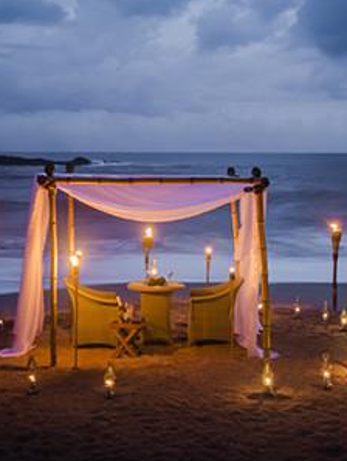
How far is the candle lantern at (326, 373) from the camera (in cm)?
658.6
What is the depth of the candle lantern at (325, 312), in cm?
968.0
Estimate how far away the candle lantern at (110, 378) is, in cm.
637.5
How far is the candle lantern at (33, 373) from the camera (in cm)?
650.8
